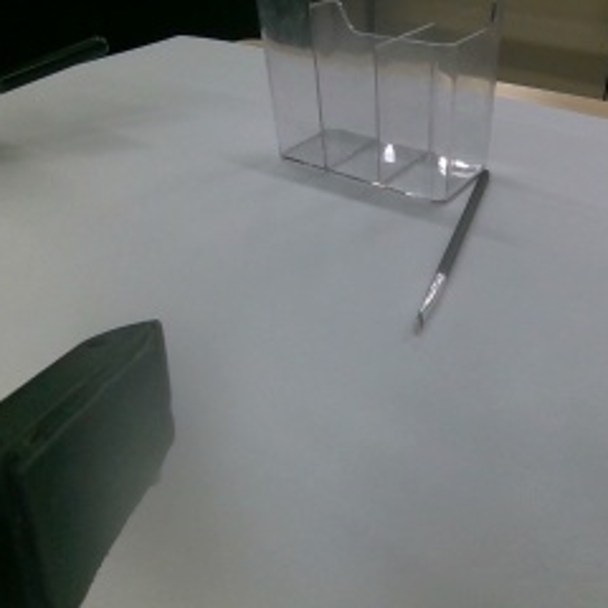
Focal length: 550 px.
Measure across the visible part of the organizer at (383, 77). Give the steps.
Physical span ≈ 13.1 cm
Edge pixels: (274, 100), (492, 100)
Span in the image = 492 - 274 = 218 px
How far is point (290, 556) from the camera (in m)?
0.154
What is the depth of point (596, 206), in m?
0.302
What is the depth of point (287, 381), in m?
0.206
